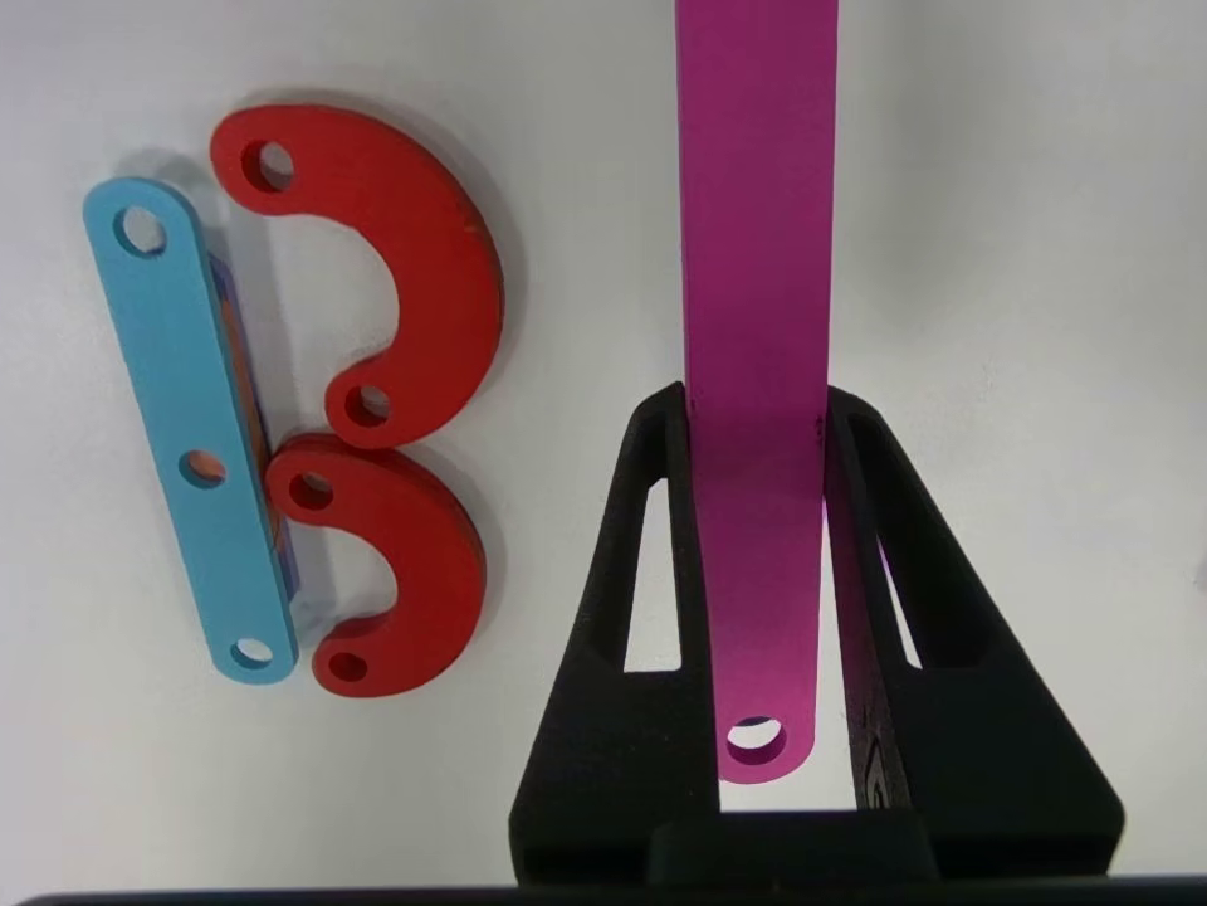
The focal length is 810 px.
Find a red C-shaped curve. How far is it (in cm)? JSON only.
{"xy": [372, 184], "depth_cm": 15.3}
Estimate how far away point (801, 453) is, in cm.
12.1
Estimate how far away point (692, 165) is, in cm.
10.5
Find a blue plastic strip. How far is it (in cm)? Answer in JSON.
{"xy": [160, 287], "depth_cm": 15.6}
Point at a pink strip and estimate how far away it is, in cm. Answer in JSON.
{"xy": [758, 52], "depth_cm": 10.0}
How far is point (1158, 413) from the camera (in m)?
0.189
